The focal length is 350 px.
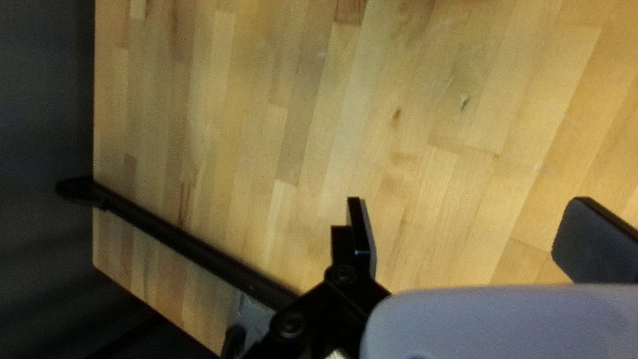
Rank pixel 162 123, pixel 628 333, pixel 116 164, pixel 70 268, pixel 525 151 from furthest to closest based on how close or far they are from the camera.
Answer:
pixel 70 268 > pixel 116 164 > pixel 162 123 > pixel 525 151 > pixel 628 333

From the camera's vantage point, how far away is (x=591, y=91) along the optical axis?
23.9cm

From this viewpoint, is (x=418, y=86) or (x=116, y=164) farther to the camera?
(x=116, y=164)

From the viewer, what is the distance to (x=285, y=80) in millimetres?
351

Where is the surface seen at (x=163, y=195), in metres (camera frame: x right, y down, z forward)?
(-0.209, 0.012, 0.475)

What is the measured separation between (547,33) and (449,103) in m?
0.078

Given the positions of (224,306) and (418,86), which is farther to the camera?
(224,306)

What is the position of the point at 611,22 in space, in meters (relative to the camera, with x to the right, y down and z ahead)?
(0.193, -0.107, 0.228)

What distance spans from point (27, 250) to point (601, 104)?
0.829m

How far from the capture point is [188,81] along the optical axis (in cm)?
41.5

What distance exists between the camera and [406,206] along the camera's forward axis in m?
0.316

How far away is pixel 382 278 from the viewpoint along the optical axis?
34.1cm

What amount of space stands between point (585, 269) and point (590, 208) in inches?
0.92

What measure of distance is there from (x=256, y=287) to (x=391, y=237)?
6.86 inches

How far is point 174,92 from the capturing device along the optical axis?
429 mm

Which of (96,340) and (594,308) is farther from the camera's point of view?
(96,340)

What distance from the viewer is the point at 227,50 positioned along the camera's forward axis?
0.378 metres

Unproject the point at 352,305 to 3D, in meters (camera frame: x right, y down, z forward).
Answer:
(0.010, 0.033, 0.096)

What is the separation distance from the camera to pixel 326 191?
1.157ft

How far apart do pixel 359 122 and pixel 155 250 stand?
14.35 inches

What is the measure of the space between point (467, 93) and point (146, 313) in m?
0.935

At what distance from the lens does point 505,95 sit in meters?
0.263

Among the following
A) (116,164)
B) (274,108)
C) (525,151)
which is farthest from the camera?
(116,164)
